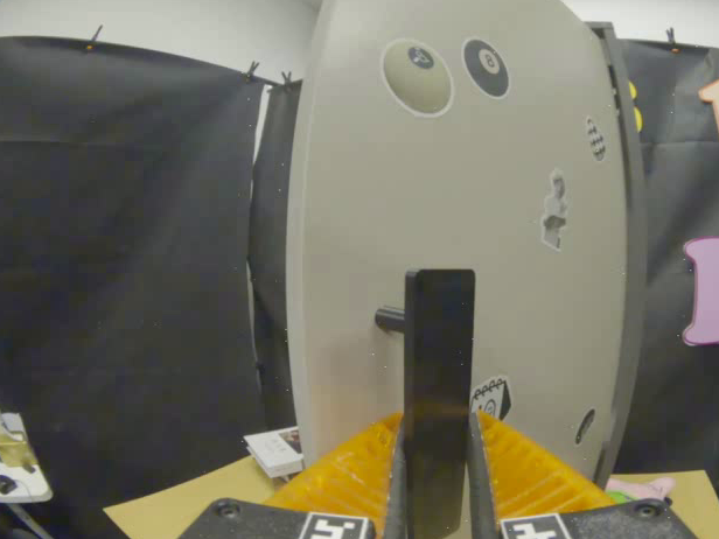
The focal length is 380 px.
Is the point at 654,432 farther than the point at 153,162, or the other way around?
the point at 153,162

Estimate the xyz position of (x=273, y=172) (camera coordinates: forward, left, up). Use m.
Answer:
(1.256, 0.304, 0.378)

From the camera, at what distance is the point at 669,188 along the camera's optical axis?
2.234 ft

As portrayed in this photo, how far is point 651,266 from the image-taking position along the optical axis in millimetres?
716

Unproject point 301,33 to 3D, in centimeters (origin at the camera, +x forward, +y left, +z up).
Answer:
(170.7, 39.5, 146.9)

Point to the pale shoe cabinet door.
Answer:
[459,194]

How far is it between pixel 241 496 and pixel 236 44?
192.7cm

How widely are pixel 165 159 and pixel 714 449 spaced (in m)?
1.899

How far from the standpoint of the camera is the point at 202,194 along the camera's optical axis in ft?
3.799

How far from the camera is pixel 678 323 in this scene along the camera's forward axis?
67.3cm

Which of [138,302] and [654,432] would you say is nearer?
[654,432]

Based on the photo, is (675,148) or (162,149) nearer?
(675,148)

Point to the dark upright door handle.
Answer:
(439,392)

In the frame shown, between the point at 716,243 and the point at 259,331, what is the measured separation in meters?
1.375

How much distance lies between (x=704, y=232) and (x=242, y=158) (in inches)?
55.58

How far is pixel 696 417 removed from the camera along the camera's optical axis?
0.625 m

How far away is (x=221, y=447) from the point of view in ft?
3.700

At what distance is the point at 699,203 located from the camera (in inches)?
24.98

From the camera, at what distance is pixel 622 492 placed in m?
0.481
